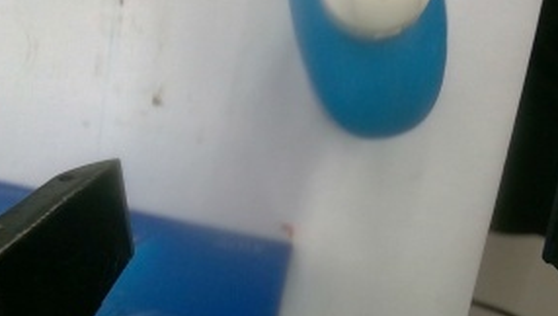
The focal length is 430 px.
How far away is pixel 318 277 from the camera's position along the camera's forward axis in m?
0.319

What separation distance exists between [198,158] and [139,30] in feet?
0.338

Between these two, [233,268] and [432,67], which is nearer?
[432,67]

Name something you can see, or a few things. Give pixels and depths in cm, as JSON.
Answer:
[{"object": "blue bottle", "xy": [375, 63], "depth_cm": 13.4}]

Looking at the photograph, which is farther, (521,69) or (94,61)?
(94,61)

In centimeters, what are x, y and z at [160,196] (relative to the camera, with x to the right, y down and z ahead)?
(-8.9, 2.9, 32.4)

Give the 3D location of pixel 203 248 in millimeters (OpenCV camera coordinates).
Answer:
(-48, 58, 274)

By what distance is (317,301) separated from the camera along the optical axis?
321 millimetres

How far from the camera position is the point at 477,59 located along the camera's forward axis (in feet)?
0.958

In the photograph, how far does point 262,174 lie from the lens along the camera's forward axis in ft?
1.033

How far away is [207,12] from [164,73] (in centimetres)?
5.4

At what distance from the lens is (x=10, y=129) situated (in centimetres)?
33.0

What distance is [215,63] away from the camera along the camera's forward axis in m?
0.310

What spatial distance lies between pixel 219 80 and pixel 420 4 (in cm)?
21.3

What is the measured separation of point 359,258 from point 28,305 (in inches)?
10.74

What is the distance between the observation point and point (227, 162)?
0.316 metres

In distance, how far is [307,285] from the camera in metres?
0.320

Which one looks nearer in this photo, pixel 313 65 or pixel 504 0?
pixel 313 65
